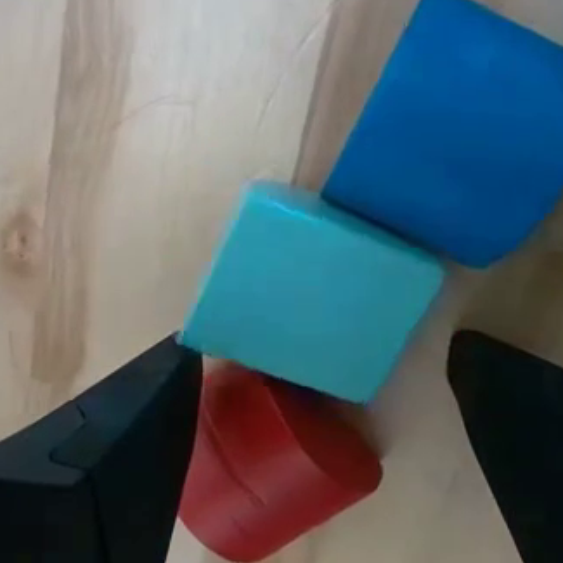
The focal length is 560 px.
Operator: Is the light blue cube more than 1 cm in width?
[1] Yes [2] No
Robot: 1
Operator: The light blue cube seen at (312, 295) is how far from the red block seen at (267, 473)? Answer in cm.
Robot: 3.2 cm.
